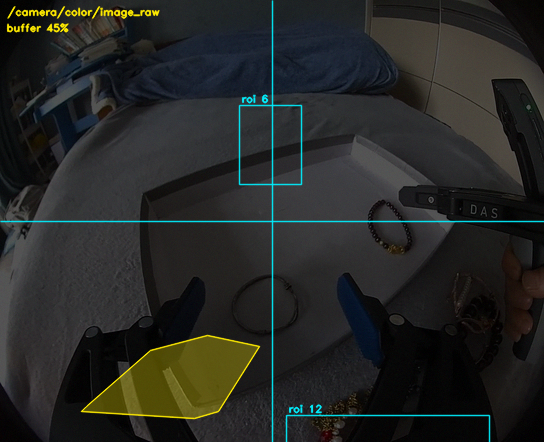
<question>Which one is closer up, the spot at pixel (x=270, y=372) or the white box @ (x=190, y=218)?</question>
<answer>spot at pixel (x=270, y=372)</answer>
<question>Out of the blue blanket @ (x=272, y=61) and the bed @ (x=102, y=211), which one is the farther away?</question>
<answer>blue blanket</answer>
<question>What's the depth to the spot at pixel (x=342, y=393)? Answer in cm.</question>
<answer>9.6</answer>
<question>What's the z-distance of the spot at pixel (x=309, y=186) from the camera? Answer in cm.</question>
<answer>23.7</answer>
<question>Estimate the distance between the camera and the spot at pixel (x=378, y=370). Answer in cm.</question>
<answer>10.4</answer>
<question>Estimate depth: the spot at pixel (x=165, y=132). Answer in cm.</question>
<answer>39.1</answer>
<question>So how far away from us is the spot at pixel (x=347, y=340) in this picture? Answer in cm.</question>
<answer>12.3</answer>
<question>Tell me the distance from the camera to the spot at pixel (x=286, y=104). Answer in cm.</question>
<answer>52.1</answer>
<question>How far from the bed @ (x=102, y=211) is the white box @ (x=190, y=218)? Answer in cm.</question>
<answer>14.5</answer>
